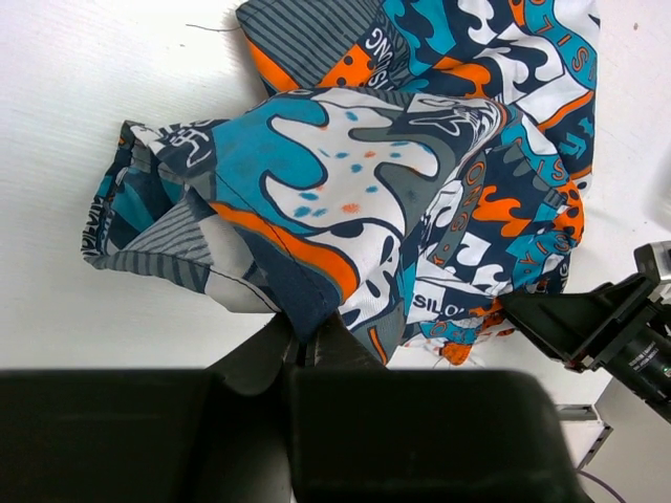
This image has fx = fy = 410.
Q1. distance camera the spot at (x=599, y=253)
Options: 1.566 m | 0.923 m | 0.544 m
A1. 0.544 m

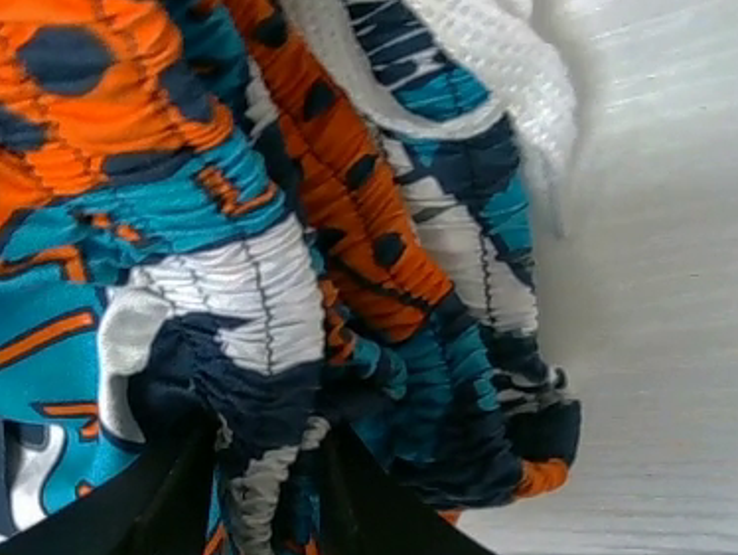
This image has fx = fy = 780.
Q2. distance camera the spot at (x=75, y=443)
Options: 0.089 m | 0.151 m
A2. 0.151 m

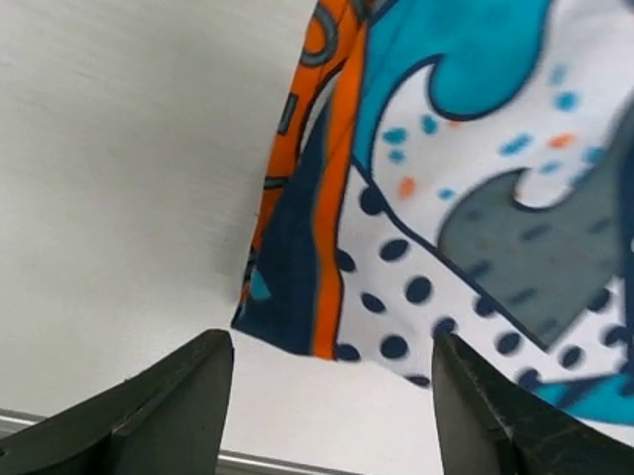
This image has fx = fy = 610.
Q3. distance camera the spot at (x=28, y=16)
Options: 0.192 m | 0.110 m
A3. 0.192 m

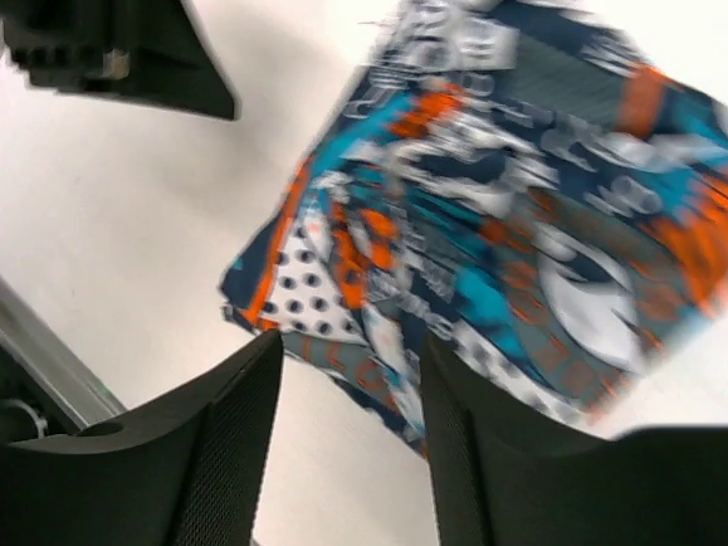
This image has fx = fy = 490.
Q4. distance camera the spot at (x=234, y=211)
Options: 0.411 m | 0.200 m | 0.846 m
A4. 0.411 m

